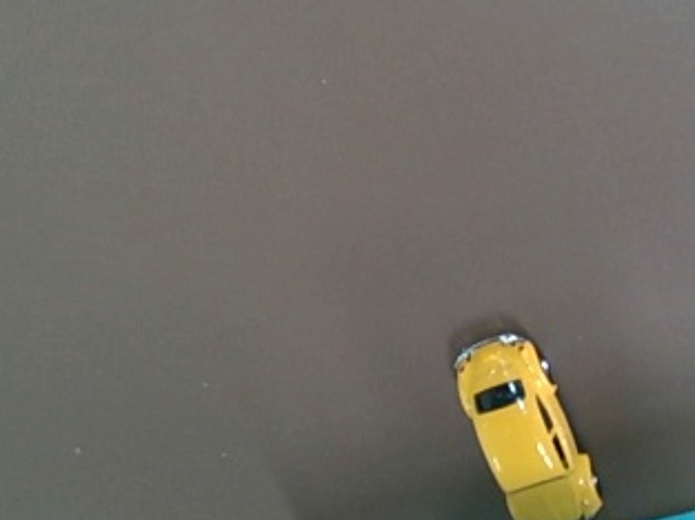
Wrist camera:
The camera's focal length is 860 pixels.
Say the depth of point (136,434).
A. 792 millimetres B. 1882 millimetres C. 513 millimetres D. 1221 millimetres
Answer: C. 513 millimetres
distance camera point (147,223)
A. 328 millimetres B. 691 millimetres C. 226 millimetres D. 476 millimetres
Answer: D. 476 millimetres
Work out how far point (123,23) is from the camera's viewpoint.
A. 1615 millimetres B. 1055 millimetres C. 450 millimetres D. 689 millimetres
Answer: C. 450 millimetres
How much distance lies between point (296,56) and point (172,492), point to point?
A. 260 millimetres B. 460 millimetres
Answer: A. 260 millimetres
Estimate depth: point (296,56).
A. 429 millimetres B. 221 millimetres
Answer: A. 429 millimetres
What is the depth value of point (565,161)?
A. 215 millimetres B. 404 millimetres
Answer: B. 404 millimetres
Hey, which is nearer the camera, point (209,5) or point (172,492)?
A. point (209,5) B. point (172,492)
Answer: A. point (209,5)
